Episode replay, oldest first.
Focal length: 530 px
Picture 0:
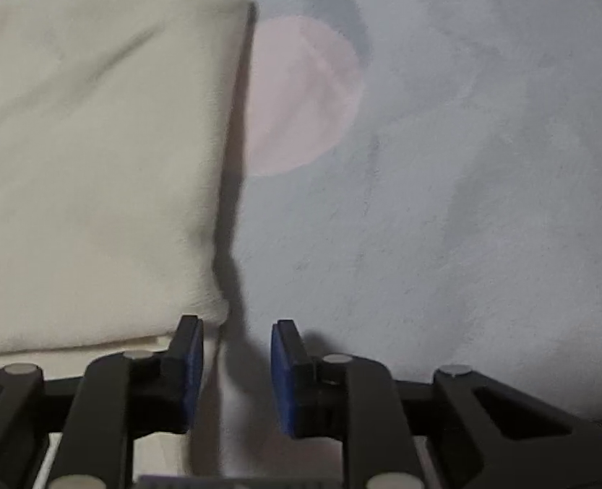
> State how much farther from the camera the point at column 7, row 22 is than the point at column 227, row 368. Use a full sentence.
The range offset of the point at column 7, row 22 beyond the point at column 227, row 368 is 4.2 cm.
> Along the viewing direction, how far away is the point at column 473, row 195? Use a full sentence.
Along the camera's viewing axis, the point at column 473, row 195 is 18.0 cm out.
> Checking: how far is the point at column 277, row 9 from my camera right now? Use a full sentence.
The estimated depth of the point at column 277, row 9 from the camera is 21.4 cm.
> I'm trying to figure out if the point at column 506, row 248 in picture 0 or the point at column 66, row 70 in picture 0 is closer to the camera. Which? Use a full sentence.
For the point at column 506, row 248 in picture 0 versus the point at column 66, row 70 in picture 0, closer to the camera is the point at column 506, row 248 in picture 0.
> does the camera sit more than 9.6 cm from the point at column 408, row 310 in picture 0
yep
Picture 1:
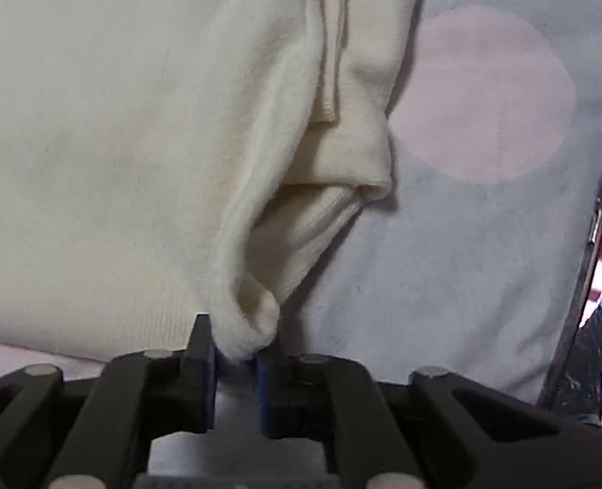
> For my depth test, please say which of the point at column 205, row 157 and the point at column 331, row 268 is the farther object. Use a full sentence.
Out of the point at column 205, row 157 and the point at column 331, row 268, the one further from the camera is the point at column 331, row 268.
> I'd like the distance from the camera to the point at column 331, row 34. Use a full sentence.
In this image, the depth of the point at column 331, row 34 is roughly 16.6 cm.
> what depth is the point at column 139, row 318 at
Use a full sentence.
The z-distance from the camera to the point at column 139, row 318 is 15.4 cm.
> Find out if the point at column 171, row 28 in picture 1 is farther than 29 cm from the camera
nope
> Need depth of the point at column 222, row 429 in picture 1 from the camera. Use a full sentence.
Looking through the camera, the point at column 222, row 429 in picture 1 is about 16.0 cm away.
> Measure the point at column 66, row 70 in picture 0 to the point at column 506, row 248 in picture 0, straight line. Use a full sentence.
From the point at column 66, row 70 in picture 0 to the point at column 506, row 248 in picture 0 it is 19.5 cm.
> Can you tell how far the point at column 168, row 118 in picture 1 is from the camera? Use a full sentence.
From where the picture was taken, the point at column 168, row 118 in picture 1 is about 16.8 cm away.
